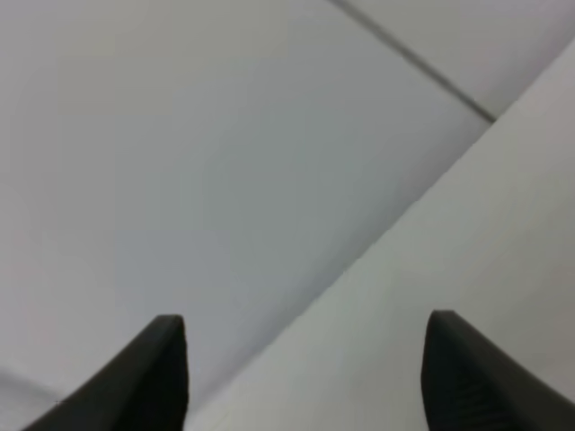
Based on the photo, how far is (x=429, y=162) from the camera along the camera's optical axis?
0.489 meters

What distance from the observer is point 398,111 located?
1.524 feet

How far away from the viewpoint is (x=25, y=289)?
499 millimetres

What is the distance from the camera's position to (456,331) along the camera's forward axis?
107 millimetres

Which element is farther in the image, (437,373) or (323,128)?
(323,128)

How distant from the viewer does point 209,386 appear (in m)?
0.581

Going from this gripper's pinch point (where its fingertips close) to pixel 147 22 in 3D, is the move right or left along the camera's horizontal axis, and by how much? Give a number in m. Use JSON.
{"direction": "left", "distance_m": 0.110}

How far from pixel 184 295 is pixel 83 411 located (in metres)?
0.457

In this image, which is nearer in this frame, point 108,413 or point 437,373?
point 108,413

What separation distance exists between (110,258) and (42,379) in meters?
0.157

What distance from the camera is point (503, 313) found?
26.3cm

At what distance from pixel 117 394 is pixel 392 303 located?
28.1 cm

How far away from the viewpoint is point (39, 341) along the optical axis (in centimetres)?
52.8

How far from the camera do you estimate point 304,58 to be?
438 mm

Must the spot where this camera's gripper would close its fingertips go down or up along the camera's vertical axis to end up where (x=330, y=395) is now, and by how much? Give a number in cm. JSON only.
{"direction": "down", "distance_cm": 8.5}

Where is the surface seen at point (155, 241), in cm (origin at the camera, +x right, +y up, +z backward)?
(-12.6, -2.0, -50.2)

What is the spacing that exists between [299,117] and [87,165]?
180 mm

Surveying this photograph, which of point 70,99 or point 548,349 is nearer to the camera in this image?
point 548,349

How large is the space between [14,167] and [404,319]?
1.080 ft

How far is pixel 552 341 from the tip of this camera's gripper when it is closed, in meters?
0.149

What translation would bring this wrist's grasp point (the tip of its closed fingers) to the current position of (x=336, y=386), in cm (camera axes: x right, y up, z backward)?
(2.5, -7.8, -23.0)

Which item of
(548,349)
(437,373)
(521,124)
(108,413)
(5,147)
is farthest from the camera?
(5,147)

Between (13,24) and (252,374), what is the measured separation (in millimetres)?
340

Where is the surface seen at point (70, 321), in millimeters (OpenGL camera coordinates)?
(-213, -98, -529)

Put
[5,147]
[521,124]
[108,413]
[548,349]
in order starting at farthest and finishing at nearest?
[5,147], [521,124], [548,349], [108,413]

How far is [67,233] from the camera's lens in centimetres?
47.8

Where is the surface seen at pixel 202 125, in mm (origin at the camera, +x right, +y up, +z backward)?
(-75, 78, -456)
